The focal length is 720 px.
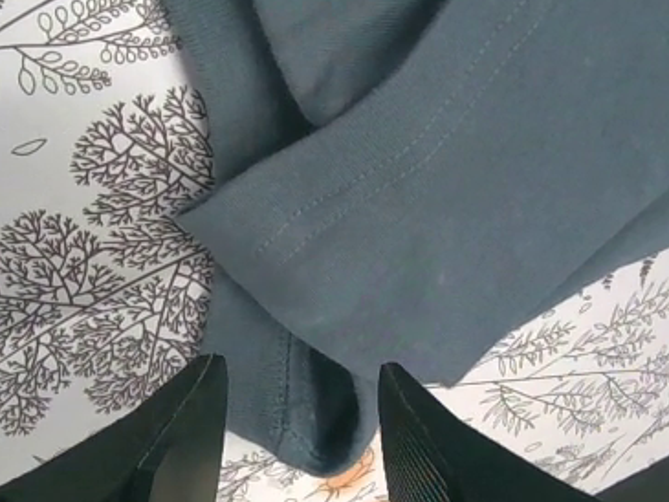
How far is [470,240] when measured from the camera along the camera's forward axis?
181 millimetres

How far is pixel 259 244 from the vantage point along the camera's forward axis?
0.513ft

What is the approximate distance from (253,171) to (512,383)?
15.1cm

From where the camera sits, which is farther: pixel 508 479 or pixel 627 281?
pixel 627 281

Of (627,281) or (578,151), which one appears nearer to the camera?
(578,151)

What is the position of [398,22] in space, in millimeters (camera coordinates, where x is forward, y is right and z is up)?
(140, 12, 43)

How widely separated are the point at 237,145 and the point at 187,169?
12 mm

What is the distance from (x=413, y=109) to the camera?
0.142 meters

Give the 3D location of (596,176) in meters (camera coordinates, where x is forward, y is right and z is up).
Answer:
(0.189, 0.067, 0.019)

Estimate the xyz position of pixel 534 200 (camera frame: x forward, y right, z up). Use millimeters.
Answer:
(184, 50, 13)

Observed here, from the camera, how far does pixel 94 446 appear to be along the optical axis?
94mm

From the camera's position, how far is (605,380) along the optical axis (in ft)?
0.939

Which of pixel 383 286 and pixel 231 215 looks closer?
pixel 231 215

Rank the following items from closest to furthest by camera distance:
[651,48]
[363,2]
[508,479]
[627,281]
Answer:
1. [508,479]
2. [363,2]
3. [651,48]
4. [627,281]

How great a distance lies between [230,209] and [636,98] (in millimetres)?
104

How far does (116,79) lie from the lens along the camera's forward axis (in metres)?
0.139

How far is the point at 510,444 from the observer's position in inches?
10.94

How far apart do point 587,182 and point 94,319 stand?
5.02 inches

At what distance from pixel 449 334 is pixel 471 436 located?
0.296 feet

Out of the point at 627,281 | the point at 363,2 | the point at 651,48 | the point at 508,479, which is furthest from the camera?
the point at 627,281

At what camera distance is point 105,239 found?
15.5cm

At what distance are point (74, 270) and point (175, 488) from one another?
75 mm

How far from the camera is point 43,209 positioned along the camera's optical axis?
145 millimetres
